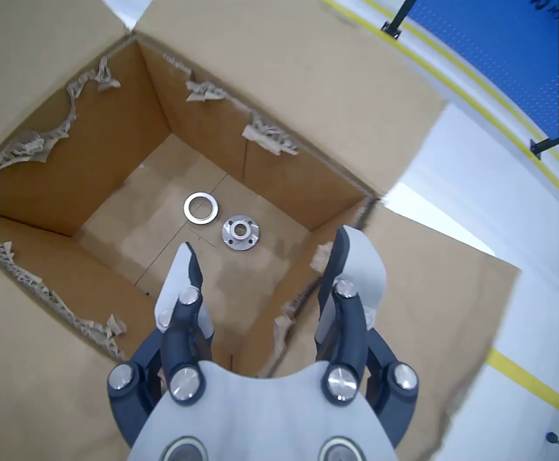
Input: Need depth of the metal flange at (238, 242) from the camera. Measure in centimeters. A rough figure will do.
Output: Around 32 centimeters.
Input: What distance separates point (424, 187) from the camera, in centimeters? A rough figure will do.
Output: Around 117 centimeters.
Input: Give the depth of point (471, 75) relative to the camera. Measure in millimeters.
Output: Around 1365 millimeters.
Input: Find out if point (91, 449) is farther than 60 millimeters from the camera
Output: Yes.
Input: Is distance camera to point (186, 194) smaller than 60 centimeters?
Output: Yes.
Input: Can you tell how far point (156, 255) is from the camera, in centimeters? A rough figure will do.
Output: Around 31 centimeters.
